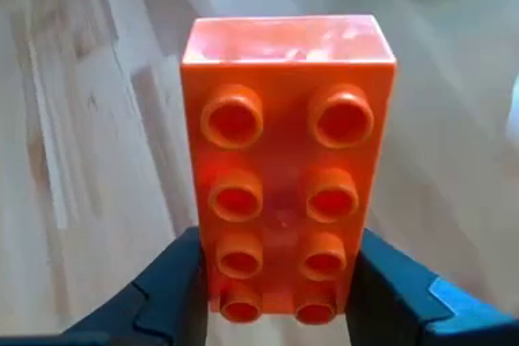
the orange studded block at (287,75)_width (mm) = 31
